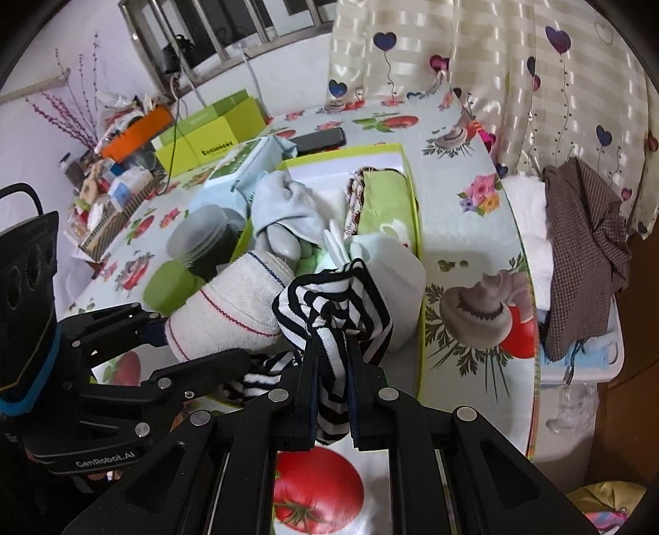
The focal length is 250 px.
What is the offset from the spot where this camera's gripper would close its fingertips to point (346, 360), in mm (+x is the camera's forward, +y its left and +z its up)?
(-30, -6, 4)

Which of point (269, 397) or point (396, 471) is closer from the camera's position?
point (396, 471)

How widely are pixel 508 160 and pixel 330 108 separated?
428 millimetres

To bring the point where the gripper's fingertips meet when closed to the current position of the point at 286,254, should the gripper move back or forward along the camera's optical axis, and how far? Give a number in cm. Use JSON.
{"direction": "forward", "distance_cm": 3.6}

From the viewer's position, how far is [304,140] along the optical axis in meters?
0.389

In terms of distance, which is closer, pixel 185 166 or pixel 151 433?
pixel 151 433

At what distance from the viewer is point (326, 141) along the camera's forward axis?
36.4 centimetres

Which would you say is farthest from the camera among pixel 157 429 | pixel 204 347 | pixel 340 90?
pixel 340 90

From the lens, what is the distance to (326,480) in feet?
0.397

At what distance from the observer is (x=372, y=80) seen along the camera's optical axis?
41.0cm

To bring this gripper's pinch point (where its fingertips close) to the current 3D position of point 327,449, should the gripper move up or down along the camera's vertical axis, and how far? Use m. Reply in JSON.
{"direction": "down", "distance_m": 0.071}

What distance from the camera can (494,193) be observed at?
19.0cm

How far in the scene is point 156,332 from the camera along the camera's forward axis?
0.132m

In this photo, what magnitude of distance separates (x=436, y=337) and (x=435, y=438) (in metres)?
0.105

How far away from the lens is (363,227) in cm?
18.1

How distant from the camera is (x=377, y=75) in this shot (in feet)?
1.295

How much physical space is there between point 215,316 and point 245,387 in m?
0.047

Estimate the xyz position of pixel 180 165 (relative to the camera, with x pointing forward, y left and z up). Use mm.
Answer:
(526, 384, 297)

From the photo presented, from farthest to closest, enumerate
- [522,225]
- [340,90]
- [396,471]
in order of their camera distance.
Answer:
[340,90] > [522,225] > [396,471]

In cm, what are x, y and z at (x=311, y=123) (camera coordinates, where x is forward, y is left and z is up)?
(47.4, 3.8, 34.0)

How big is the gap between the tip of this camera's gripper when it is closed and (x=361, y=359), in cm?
3.5

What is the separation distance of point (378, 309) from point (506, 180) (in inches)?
19.16

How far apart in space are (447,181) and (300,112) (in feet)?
1.556

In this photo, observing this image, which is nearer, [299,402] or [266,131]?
[299,402]

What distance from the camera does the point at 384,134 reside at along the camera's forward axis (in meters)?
0.354

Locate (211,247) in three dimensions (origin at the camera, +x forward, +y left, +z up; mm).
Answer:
(205, 104, 28)

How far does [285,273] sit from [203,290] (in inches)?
1.85
